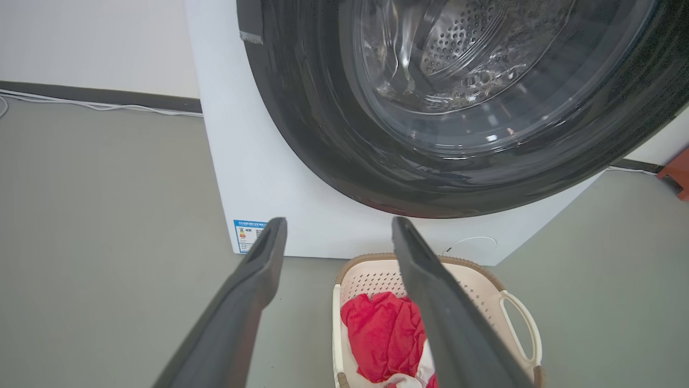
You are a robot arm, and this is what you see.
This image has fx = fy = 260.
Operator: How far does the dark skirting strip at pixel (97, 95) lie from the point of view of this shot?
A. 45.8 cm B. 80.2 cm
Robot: B
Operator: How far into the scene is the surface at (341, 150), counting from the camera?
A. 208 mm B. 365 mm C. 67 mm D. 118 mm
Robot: B
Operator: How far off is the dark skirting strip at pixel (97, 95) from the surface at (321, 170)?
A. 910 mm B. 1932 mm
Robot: A
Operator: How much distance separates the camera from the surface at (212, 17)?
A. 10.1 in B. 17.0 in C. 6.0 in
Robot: A
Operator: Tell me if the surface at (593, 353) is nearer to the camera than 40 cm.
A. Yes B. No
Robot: B
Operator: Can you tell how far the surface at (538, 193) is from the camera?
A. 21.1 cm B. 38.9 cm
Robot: B
